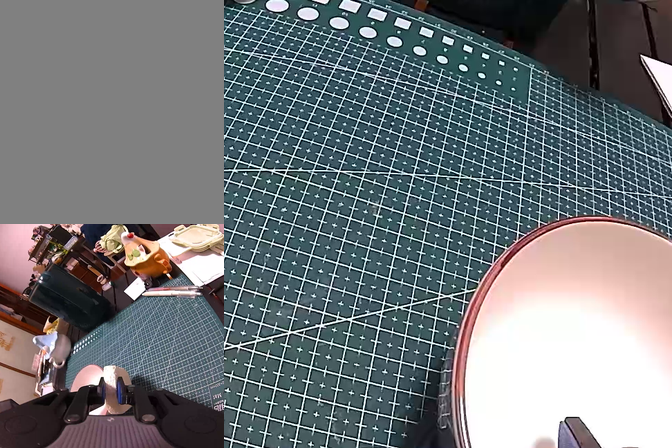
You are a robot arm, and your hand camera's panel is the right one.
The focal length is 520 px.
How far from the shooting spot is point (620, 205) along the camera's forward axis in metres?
0.257

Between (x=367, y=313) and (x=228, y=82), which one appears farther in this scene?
(x=228, y=82)

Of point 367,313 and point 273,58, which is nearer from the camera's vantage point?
point 367,313

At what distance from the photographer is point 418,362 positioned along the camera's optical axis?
175mm

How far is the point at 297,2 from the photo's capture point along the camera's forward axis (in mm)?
251

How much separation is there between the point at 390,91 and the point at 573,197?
10.2 centimetres

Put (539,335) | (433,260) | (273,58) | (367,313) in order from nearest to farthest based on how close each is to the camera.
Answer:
(539,335)
(367,313)
(433,260)
(273,58)

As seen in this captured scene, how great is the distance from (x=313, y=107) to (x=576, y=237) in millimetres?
133

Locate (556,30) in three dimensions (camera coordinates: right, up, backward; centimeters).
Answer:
(7.1, 13.6, -33.4)

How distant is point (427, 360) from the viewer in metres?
0.176

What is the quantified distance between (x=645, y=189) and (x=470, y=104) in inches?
4.25

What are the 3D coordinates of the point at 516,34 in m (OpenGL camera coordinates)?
(0.041, 0.122, -0.311)

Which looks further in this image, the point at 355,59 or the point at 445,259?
the point at 355,59

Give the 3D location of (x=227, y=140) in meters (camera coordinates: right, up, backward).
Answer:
(-0.089, 0.036, -0.193)

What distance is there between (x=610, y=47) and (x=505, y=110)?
147mm

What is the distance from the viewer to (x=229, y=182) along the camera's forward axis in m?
0.184

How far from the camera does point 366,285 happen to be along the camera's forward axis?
0.183 metres

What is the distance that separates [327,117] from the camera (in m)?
0.217

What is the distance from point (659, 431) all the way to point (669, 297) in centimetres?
4.4

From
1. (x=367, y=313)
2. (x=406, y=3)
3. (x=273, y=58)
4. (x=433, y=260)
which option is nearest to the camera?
(x=367, y=313)

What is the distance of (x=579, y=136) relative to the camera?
0.274m

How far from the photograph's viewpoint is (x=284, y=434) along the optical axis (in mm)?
146

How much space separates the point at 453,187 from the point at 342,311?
0.076 m
